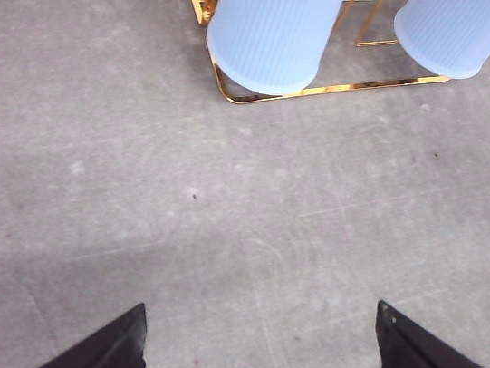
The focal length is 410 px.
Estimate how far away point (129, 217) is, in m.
0.282
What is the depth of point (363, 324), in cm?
29.9
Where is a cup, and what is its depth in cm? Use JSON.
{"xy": [266, 44], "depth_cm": 26.0}
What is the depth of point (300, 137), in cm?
33.8
